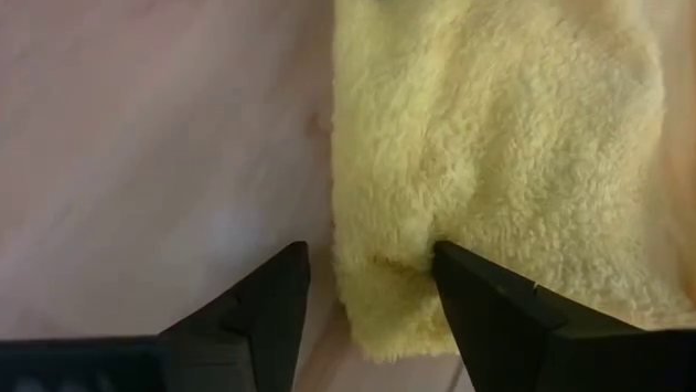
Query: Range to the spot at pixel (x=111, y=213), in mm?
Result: 97
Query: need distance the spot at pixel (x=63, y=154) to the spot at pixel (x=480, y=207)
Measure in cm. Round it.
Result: 12
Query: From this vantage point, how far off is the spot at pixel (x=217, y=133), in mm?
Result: 107
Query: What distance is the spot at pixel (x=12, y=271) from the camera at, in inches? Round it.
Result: 4
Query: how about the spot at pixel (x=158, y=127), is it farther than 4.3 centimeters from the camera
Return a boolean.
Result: True
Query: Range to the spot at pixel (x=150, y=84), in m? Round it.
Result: 0.11
